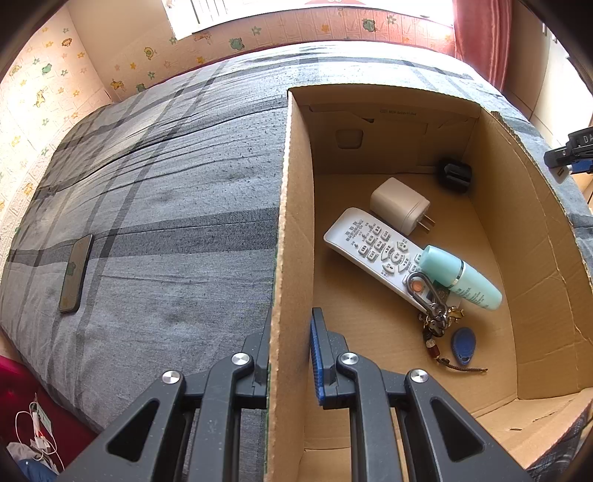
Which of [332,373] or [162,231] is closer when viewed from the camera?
[332,373]

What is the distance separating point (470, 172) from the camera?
196mm

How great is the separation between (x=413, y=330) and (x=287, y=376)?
0.136 meters

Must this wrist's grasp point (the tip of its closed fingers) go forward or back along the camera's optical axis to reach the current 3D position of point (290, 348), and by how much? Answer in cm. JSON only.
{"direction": "back", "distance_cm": 4.9}

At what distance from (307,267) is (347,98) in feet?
0.562

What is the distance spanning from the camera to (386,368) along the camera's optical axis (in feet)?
0.503

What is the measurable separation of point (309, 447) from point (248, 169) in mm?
317

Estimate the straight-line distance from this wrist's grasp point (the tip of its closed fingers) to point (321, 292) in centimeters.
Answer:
6.6

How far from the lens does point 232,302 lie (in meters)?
0.201

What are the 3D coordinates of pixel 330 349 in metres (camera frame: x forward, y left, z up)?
(0.085, -0.015, -0.037)

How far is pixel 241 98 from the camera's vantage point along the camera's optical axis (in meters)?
0.420

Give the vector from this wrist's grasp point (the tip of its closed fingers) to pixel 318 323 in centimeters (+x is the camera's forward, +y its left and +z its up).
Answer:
(-2.5, -1.3, 0.3)

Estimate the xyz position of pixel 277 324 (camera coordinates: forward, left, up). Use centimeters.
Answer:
(7.5, 0.5, -2.3)

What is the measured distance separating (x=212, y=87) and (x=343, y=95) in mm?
544

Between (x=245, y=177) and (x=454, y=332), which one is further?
(x=245, y=177)

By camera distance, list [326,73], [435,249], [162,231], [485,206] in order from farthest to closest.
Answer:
[326,73]
[162,231]
[485,206]
[435,249]

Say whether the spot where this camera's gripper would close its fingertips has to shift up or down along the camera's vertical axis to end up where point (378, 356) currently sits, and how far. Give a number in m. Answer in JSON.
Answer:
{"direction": "down", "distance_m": 0.044}

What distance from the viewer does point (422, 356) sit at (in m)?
0.152

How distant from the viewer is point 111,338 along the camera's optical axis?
19.6 centimetres

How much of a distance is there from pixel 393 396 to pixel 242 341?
144 millimetres

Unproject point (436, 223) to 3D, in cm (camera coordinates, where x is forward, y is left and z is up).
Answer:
(20.5, -15.3, 3.5)

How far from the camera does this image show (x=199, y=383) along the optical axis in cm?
6.9

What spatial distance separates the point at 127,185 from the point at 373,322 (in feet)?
1.520

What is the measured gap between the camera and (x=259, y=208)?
9.88 inches

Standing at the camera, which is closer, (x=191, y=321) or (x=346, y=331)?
(x=346, y=331)

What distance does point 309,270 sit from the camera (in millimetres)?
119

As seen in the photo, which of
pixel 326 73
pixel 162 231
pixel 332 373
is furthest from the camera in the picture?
pixel 326 73
